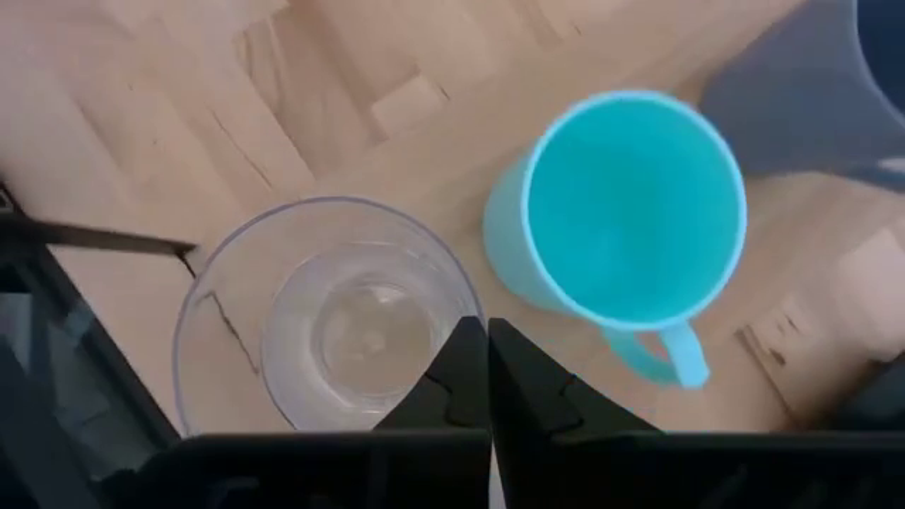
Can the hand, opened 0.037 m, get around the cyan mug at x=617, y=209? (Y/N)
N
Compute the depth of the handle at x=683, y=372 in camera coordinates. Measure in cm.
About 17.4 cm from the camera.
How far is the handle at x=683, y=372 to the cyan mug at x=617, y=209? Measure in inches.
My estimate is 3.6 in.
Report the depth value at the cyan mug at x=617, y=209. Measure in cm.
Its depth is about 23.6 cm.
